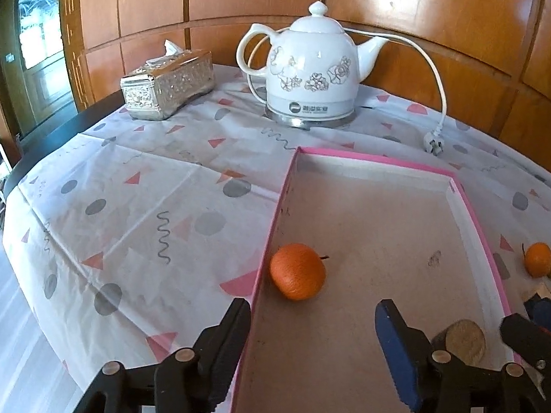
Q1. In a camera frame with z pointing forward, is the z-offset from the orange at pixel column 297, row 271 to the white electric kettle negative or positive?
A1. Positive.

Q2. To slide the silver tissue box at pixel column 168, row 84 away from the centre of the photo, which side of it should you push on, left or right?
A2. Right.

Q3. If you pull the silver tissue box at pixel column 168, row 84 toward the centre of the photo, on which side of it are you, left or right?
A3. Right.

